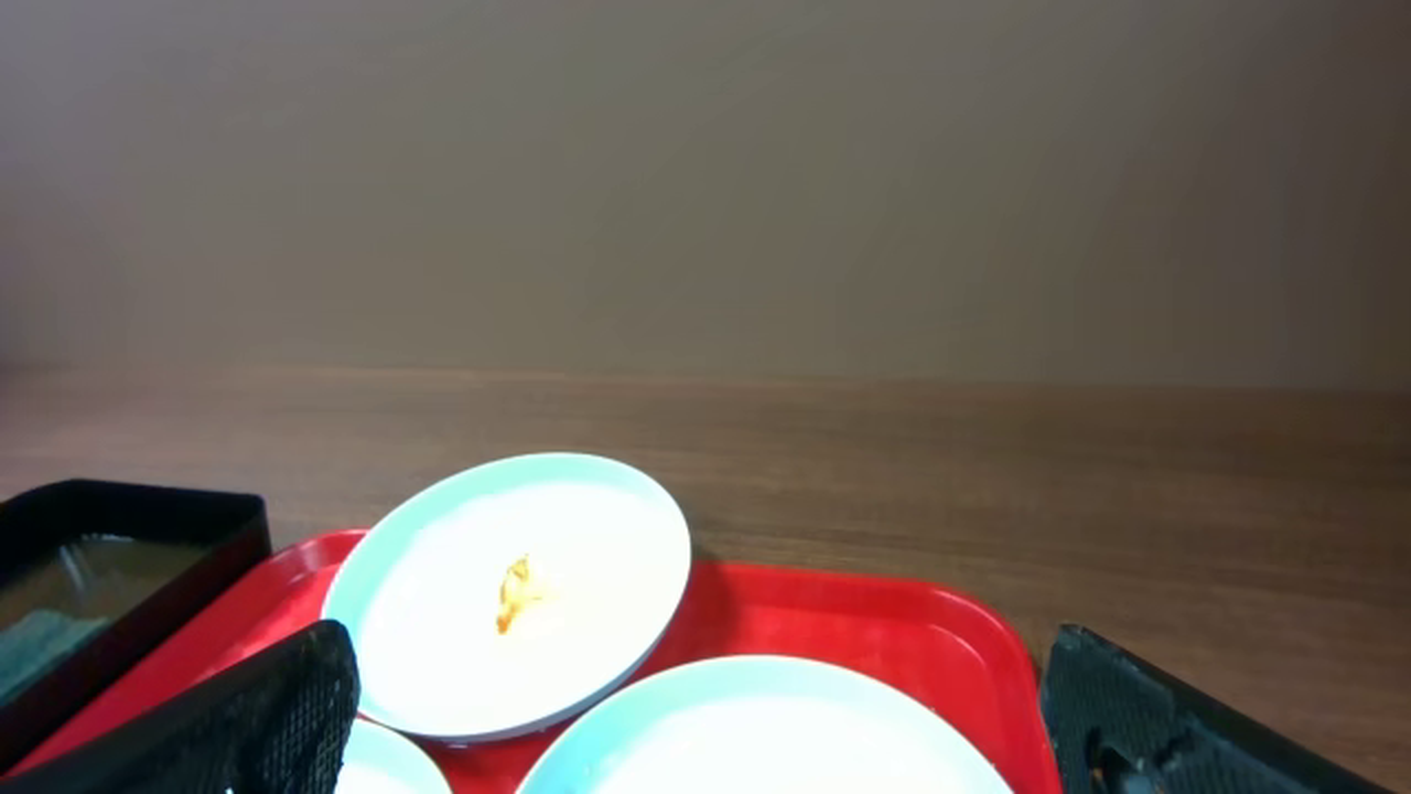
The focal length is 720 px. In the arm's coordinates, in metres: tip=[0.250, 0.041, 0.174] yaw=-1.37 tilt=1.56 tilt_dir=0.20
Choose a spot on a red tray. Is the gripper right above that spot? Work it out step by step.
Red tray: pixel (898, 629)
Where the gripper would land: below the image
Offset right in the image: about 0.084 m
Offset up in the image: about 0.194 m
Image right, in the arm's axes = (cos(yaw), sin(yaw)) = (cos(-1.37), sin(-1.37)) = (0.199, -0.980)
Image up, in the arm's axes = (-sin(yaw), cos(yaw)) = (0.980, 0.199)
Move = offset right * image right + offset up * image up = 0.084 * (0.199, -0.980) + 0.194 * (0.980, 0.199) = (0.207, -0.044) m
Goal = tip + move = (0.250, 0.041) + (0.207, -0.044) = (0.457, -0.003) m
Length of the move = sqrt(0.207^2 + (-0.044)^2) = 0.212 m
Lined up (within 0.02 m)? 0.212 >= 0.02, so no
